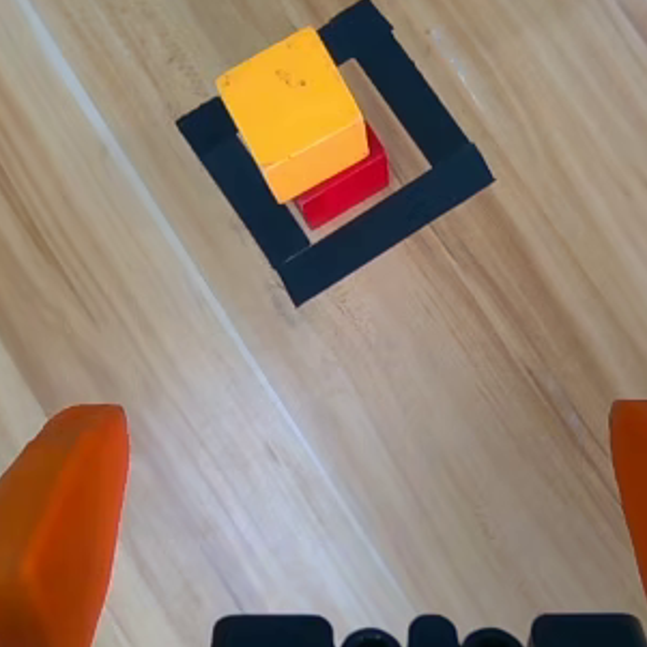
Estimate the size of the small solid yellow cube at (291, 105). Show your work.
True size ≈ 5.0 cm
Endpoints: (260, 52), (331, 175)
Size in the image = √((331 − 260)² + (175 − 52)²) = 142 px
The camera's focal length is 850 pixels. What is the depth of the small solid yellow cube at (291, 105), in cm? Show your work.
Depth = focal length × true size / size in the image = 850 × 5.0 / 142 = 29.9 cm
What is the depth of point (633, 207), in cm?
35.9
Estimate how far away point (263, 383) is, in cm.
36.5
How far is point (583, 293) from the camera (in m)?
0.358
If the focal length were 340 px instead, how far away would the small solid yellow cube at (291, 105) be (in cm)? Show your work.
Depth = focal length × true size / size in the image = 340 × 5.0 / 142 = 12.0 cm
